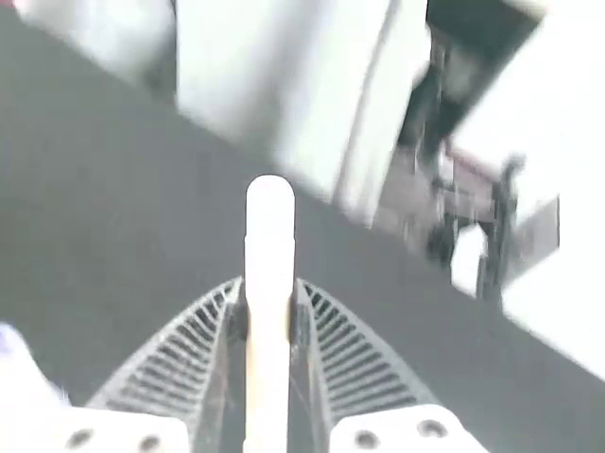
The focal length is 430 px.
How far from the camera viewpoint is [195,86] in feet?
1.940

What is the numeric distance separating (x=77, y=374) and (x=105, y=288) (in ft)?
0.234

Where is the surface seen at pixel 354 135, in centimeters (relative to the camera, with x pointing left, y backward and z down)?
(-8.2, -60.3, -12.1)

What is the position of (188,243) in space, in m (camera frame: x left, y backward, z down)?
(0.104, -0.409, 0.021)

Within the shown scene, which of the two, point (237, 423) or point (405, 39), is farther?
point (405, 39)

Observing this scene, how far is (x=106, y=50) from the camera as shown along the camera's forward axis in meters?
0.545

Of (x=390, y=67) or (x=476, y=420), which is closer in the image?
(x=476, y=420)

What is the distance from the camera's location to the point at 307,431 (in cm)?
34.8

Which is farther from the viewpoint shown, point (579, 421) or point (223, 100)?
point (223, 100)

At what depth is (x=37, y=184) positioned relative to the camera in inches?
15.60

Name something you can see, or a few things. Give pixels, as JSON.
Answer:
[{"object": "white stick", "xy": [269, 212]}]

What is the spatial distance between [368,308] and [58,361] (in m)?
0.272

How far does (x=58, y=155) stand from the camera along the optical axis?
16.53 inches

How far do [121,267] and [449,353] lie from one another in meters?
0.322

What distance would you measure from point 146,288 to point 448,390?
0.962 ft

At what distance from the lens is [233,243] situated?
0.423m

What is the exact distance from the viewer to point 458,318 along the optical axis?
1.491 ft

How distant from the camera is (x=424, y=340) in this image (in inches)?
16.81
